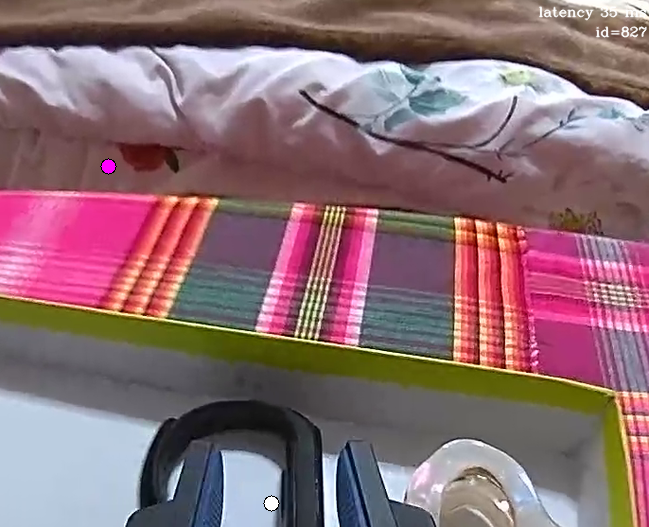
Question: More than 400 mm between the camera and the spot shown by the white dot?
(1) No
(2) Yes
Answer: 1

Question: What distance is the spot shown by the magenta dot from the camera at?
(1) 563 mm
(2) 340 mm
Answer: 1

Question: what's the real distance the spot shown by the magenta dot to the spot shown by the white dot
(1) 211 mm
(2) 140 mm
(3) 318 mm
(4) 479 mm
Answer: 4

